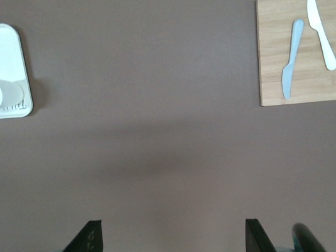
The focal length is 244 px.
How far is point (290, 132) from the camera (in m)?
0.597
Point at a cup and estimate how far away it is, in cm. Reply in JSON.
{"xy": [0, 94], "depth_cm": 52.7}
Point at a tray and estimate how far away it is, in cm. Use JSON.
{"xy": [13, 53], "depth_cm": 58.5}
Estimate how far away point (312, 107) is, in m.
0.582
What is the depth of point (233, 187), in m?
0.632
